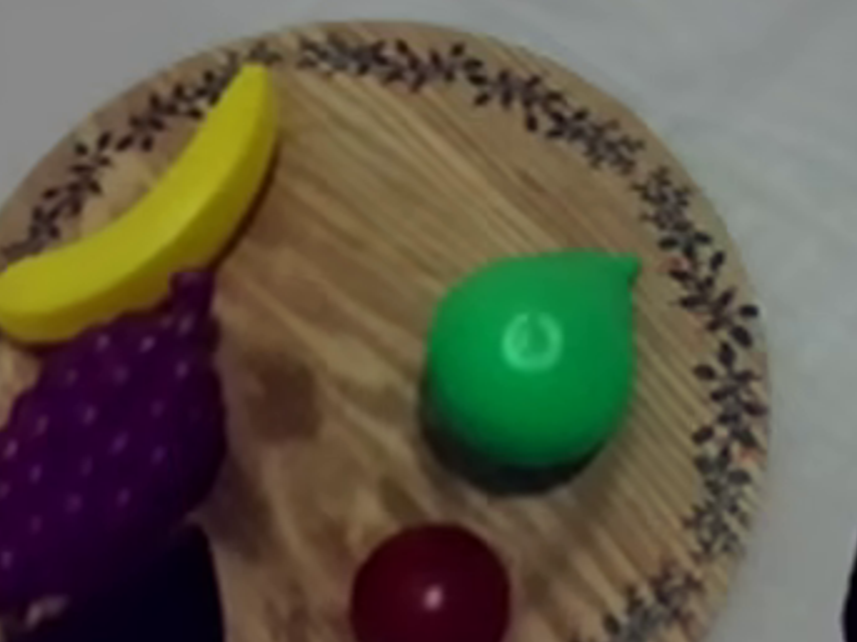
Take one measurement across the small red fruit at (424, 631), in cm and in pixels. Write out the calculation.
Physical span ≈ 4.7 cm
Endpoints: (359, 640), (508, 621)
Span in pixels = √((508 − 359)² + (640 − 621)²) = 150 px
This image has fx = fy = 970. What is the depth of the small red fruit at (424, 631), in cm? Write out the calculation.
Depth = focal length × physical span / span in pixels = 970 × 4.7 / 150 = 30.4 cm
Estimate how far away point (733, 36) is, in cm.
44.3
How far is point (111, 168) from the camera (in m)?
0.383
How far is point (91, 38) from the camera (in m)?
0.430
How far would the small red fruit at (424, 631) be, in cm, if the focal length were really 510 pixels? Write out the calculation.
Depth = focal length × physical span / span in pixels = 510 × 4.7 / 150 = 16.0 cm
